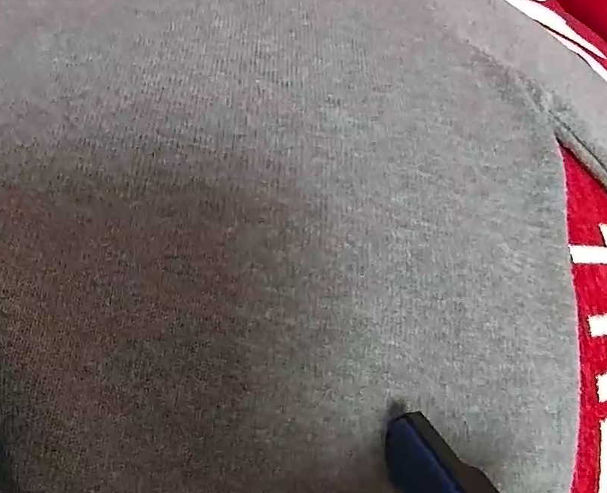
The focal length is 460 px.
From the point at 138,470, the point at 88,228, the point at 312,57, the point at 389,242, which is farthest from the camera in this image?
the point at 312,57

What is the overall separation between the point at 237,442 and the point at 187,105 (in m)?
0.100

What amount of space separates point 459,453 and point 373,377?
35 mm

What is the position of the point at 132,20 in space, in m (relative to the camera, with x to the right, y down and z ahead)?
(-0.058, -0.084, 0.147)

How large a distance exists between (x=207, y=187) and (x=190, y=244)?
1.9cm

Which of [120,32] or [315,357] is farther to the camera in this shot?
[120,32]

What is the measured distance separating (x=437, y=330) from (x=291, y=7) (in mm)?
135

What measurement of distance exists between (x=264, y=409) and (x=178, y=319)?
0.100 ft

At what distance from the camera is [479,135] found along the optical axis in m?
0.169

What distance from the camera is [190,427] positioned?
9.9cm

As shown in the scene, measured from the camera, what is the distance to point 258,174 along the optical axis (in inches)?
5.25

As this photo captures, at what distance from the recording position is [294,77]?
155 millimetres

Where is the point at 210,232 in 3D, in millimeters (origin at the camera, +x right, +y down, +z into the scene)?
(-25, -4, 121)

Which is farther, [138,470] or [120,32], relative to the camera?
[120,32]

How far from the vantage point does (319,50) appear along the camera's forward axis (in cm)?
16.4

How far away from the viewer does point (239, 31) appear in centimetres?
15.7

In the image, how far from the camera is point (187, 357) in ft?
0.346

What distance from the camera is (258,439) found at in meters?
0.102

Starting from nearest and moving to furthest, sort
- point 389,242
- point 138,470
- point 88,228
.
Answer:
point 138,470 < point 88,228 < point 389,242

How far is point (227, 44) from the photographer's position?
153 millimetres

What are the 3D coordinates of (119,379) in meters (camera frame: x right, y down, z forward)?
(-0.042, 0.031, 0.098)

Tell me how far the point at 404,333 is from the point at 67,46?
14.3 centimetres

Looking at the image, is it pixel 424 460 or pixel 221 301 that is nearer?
pixel 424 460
